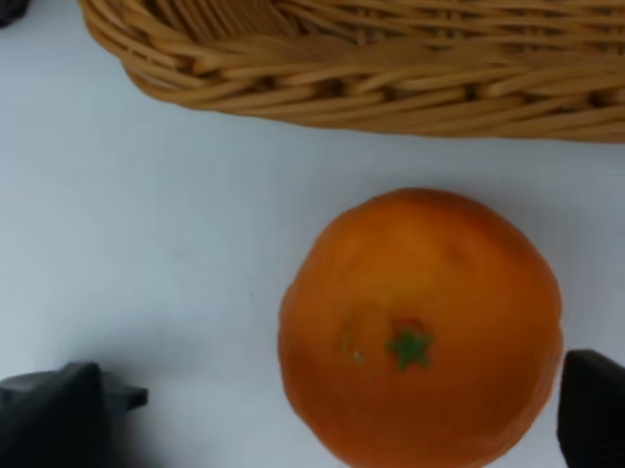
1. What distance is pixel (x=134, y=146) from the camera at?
It's roughly 21 cm from the lens.
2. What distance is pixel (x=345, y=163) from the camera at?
It's roughly 20 cm from the lens.
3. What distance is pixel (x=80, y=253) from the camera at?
It's roughly 21 cm from the lens.
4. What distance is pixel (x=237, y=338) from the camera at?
It's roughly 20 cm from the lens.
